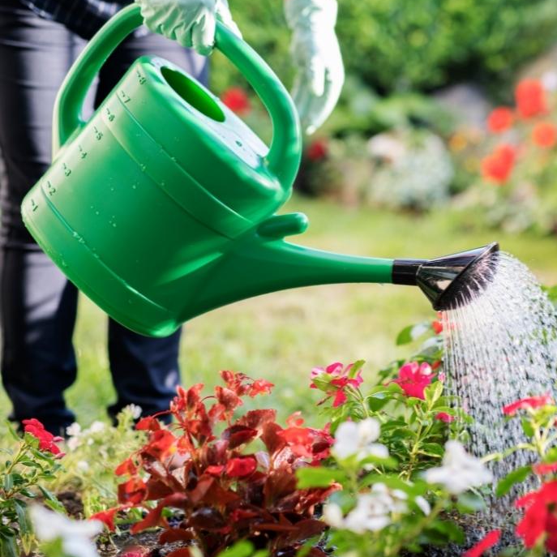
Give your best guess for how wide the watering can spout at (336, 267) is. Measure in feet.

0.3

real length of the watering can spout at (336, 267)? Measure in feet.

1.1

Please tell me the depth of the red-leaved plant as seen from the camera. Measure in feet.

4.8

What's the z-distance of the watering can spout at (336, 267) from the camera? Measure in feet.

5.2

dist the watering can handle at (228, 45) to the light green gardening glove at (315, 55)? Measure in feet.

1.2

